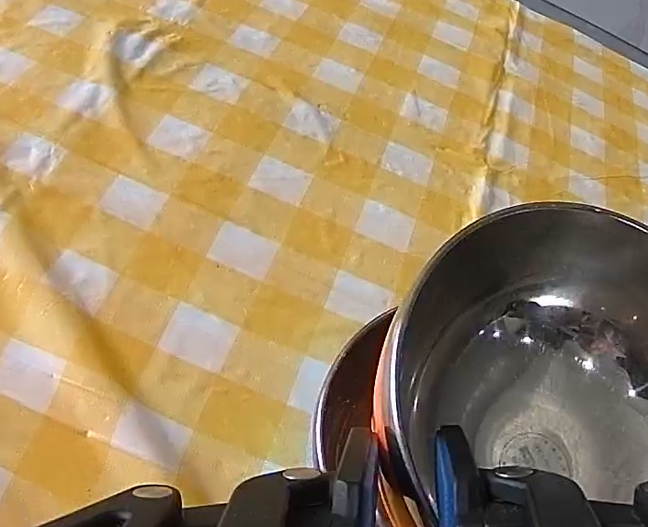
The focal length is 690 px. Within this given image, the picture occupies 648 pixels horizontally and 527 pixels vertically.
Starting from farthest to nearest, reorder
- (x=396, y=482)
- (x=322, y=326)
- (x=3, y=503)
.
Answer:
(x=322, y=326) > (x=3, y=503) > (x=396, y=482)

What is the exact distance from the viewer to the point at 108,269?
311 mm

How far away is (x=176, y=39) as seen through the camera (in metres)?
0.424

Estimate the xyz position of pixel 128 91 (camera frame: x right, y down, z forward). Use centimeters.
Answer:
(-11.7, -10.0, 38.4)

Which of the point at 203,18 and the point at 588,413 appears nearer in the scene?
the point at 588,413

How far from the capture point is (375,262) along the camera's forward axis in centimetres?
35.6

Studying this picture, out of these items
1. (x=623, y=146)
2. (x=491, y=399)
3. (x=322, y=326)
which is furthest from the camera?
(x=623, y=146)

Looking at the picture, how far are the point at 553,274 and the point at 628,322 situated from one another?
0.095 feet

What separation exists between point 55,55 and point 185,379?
22.8cm

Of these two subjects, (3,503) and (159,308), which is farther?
(159,308)

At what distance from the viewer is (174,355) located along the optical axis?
29.4cm

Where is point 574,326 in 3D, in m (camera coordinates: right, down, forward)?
(0.075, 0.019, 0.196)

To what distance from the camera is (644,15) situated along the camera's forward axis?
57.59 inches

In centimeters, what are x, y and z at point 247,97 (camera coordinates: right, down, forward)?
(-4.7, -10.0, 40.6)

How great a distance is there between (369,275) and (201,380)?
106mm

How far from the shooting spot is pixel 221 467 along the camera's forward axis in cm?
26.9

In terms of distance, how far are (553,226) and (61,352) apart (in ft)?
0.679

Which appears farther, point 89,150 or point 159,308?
point 89,150

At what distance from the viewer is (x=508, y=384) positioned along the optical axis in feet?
0.622

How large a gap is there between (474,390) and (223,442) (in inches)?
5.10

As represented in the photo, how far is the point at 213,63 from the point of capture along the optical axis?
0.418 meters

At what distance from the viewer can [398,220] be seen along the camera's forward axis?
0.378 metres

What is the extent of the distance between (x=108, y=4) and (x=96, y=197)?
0.571 ft
